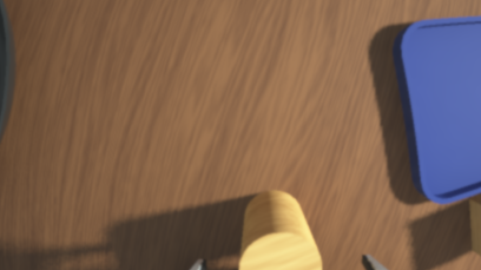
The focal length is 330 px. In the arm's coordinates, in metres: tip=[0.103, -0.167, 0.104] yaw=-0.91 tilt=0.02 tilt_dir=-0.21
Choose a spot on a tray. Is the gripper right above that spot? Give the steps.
Tray: at (478, 101)
Spot straight below the gripper: (279, 227)
Error right in the image ≈ 0.137 m
Error up in the image ≈ 0.081 m
Image right, in the arm's axes = (cos(yaw), sin(yaw)) = (cos(-0.91), sin(-0.91)) = (0.614, -0.790)
Image up, in the arm's axes = (-sin(yaw), cos(yaw)) = (0.790, 0.614)
Move = error right · image right + error up · image up = 0.137 · (0.614, -0.790) + 0.081 · (0.790, 0.614) = (0.148, -0.058) m
Goal = tip + move = (0.103, -0.167) + (0.148, -0.058) = (0.251, -0.225) m
Length of the move = √(0.148² + (-0.058)²) = 0.159 m
Lined up (within 0.02 m)? 0.159 ≥ 0.02, so no
